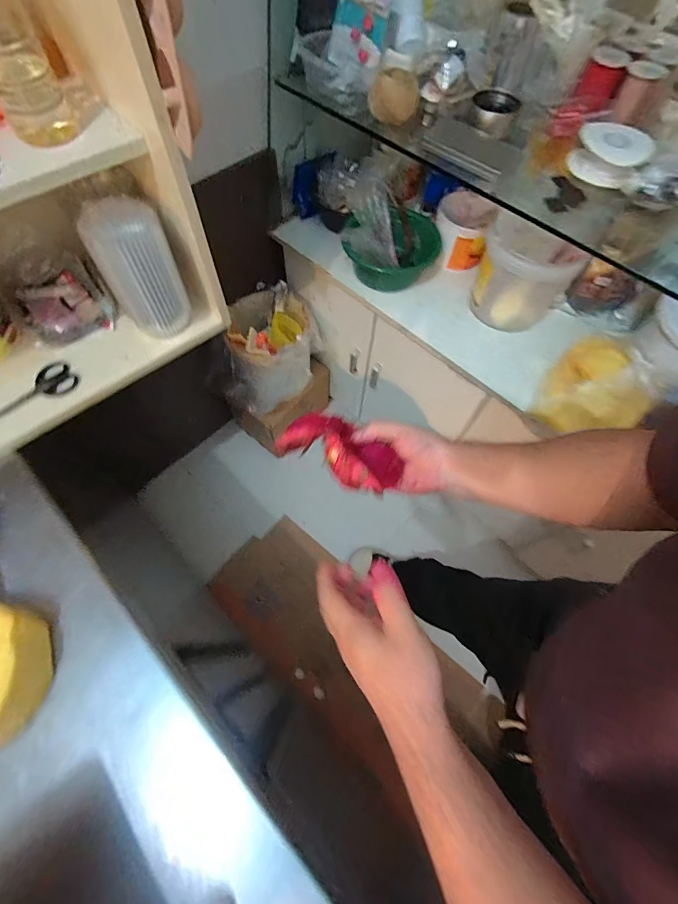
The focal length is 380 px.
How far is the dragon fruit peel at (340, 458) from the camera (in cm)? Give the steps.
Edges: (288, 427), (401, 482)
Physical span ≈ 13.8 cm
Apparent span = sqrt((401 - 288)^2 + (482 - 427)^2) = 126 px
Depth = focal length * physical span / apparent span = 380 * 13.8 / 126 = 41.6 cm
